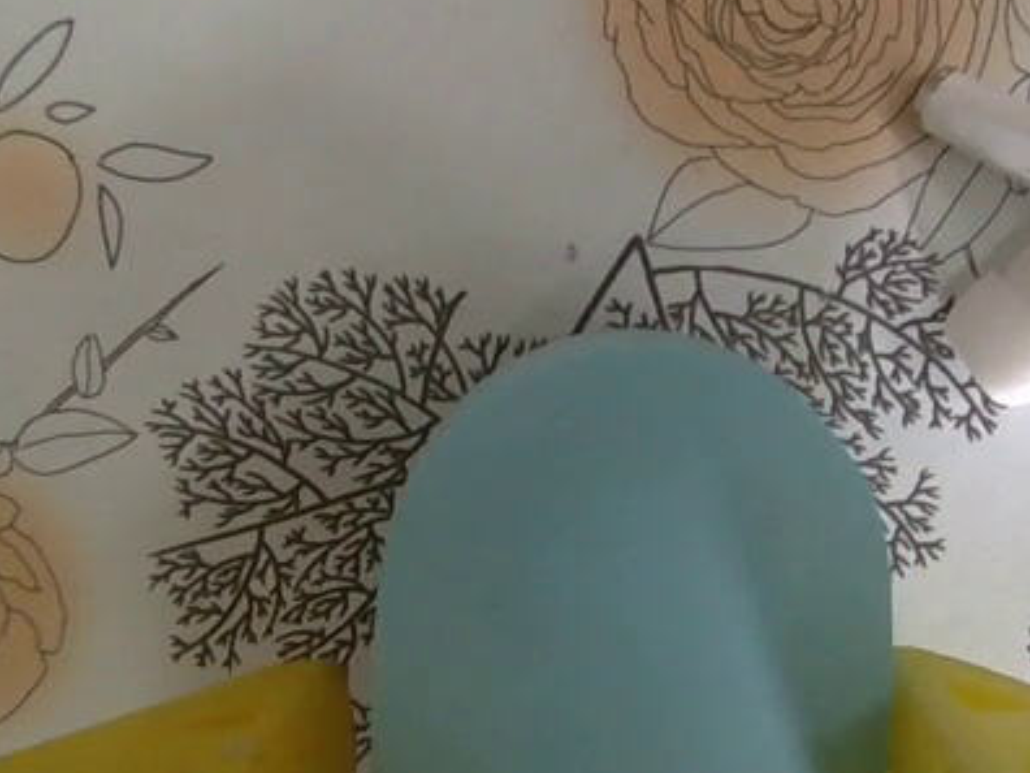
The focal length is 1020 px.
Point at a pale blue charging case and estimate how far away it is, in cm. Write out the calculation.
Location: (635, 704)
Endpoints: (378, 645), (890, 645)
Span in pixels = 890 - 378 = 512 px
True span ~ 4.0 cm
Depth = focal length * true span / span in pixels = 1020 * 4.0 / 512 = 8.0 cm
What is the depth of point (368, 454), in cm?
10.0
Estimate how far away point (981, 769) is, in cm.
6.6
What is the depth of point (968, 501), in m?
0.101
